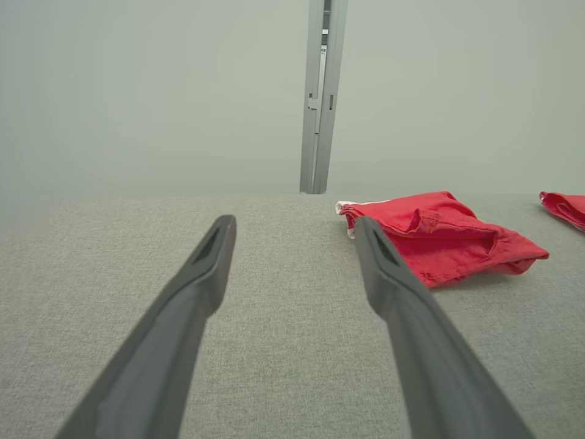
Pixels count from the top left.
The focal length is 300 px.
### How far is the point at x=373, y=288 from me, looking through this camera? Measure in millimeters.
Roughly 89mm.

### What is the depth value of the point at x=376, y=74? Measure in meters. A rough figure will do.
Roughly 0.71m.

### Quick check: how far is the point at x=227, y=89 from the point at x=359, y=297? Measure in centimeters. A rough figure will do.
Roughly 60cm.

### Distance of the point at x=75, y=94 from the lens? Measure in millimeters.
Roughly 662mm.

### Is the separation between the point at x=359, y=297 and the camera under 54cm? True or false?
True.

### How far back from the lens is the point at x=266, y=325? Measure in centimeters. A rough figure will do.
Roughly 27cm.

